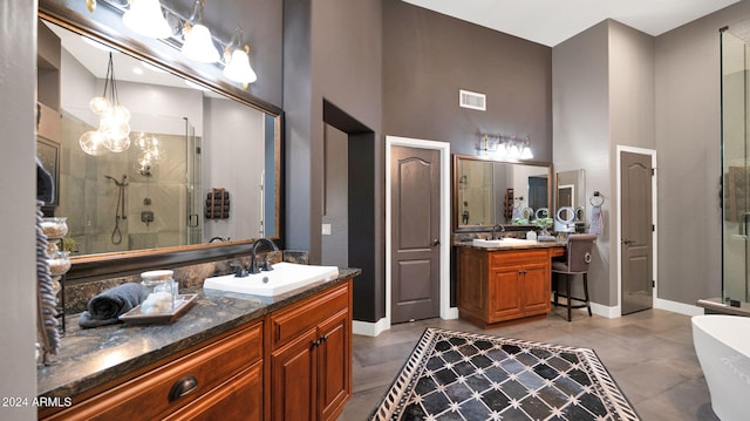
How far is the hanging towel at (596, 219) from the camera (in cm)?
401.2
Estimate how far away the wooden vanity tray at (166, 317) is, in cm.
102.8
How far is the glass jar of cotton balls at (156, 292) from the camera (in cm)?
118.5
